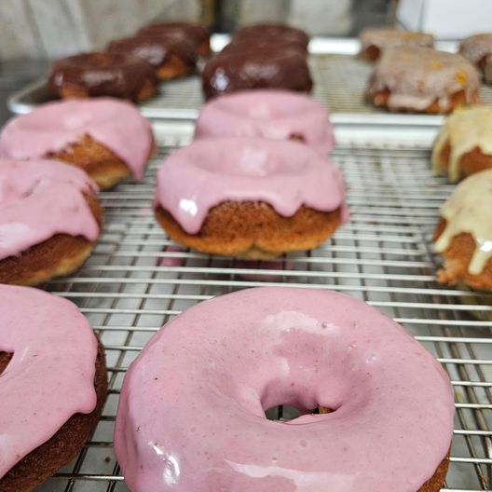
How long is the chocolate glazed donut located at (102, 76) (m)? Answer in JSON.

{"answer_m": 0.087}

